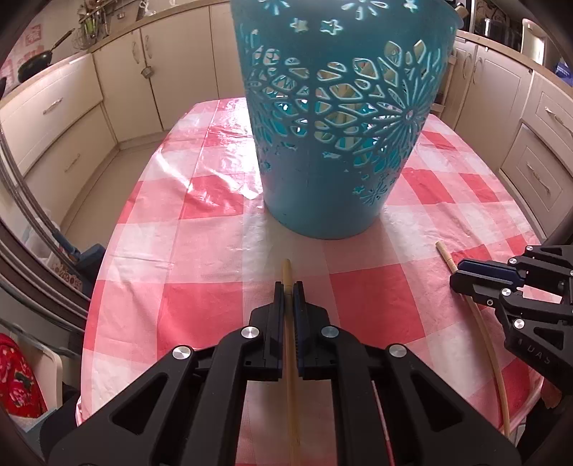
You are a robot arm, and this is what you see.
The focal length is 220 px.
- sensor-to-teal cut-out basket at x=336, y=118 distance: 8cm.
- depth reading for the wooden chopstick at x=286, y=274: 14cm.
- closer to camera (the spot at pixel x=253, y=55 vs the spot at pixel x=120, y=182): The spot at pixel x=253, y=55.
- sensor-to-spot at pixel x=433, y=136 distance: 28cm.
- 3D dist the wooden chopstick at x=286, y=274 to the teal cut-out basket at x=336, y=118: 9cm.
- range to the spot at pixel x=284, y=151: 11cm.
